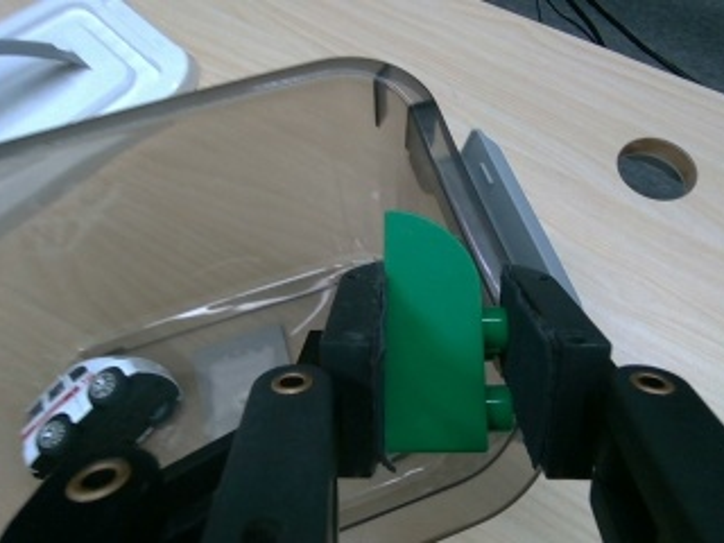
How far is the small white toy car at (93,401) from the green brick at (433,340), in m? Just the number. 0.194
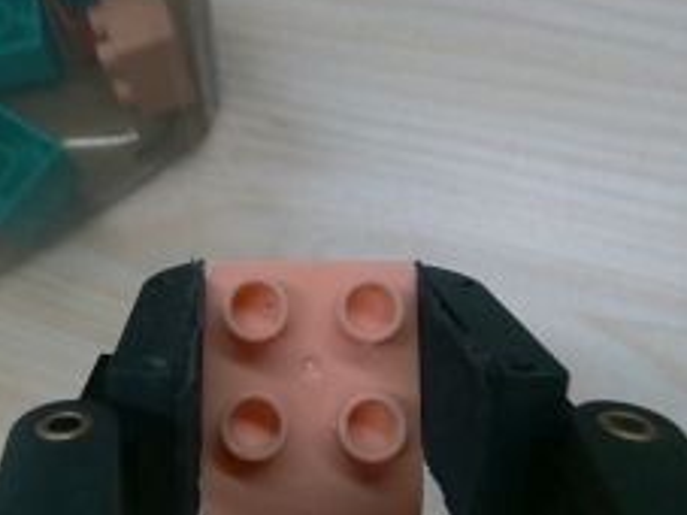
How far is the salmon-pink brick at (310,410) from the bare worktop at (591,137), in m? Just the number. 0.163
